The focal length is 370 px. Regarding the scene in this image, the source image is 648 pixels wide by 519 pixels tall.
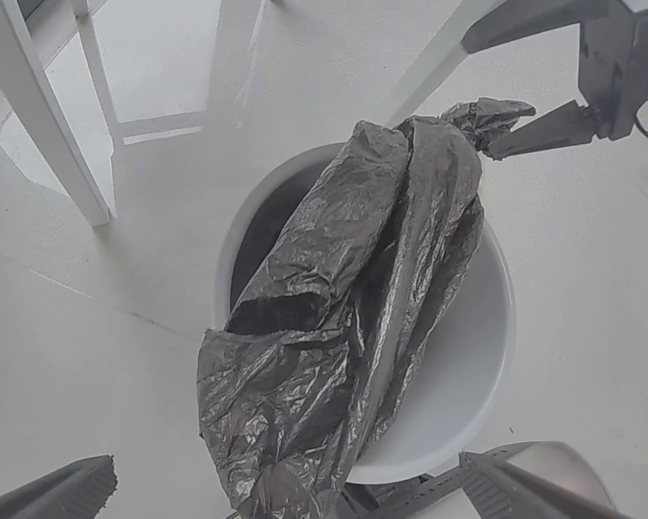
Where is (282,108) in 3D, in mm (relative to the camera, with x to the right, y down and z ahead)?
(-59, -230, 539)

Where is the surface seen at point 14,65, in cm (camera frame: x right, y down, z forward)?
(-17.5, -11.7, 15.5)

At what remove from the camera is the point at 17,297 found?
34.7 cm

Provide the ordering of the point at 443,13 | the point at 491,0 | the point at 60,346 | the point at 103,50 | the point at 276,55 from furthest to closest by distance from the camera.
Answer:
the point at 443,13 > the point at 276,55 > the point at 103,50 > the point at 60,346 > the point at 491,0

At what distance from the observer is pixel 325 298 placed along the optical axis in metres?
0.182

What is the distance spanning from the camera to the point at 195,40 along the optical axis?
20.15 inches

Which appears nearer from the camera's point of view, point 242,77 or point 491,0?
point 491,0

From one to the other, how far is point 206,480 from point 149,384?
135 mm

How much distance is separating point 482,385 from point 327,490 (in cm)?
15.5

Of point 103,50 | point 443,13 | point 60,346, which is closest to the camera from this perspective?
point 60,346

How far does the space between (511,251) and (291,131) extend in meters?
0.427

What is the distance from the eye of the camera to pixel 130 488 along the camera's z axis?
34.4 cm

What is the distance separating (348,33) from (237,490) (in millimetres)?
719

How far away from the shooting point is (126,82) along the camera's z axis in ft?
1.493

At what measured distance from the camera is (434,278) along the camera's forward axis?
232 mm

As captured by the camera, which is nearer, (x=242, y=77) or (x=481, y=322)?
(x=481, y=322)

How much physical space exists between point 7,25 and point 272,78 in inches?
17.76

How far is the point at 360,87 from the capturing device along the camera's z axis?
606 millimetres

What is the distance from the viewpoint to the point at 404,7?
0.696 metres

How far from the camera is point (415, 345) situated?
0.214m

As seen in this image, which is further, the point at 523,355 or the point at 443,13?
the point at 443,13

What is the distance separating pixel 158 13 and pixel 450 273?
1.952ft

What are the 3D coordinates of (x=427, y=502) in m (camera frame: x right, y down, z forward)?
(0.085, 0.188, 0.252)
